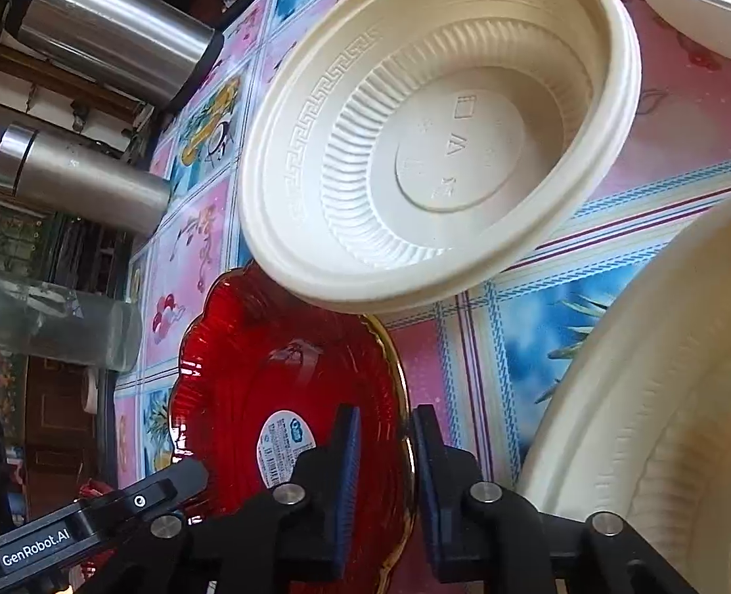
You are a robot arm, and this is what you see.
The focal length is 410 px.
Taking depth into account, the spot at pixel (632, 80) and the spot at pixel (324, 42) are 0.128 m apart.
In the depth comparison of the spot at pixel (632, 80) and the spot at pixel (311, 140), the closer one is the spot at pixel (632, 80).
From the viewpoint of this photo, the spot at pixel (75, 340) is 0.276 m away.
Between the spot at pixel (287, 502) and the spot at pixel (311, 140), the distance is 0.139 m.
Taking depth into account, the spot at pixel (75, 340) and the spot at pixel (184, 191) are 0.161 m apart.
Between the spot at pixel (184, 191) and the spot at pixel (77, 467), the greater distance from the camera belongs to the spot at pixel (77, 467).
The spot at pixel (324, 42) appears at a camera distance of 0.147 m.
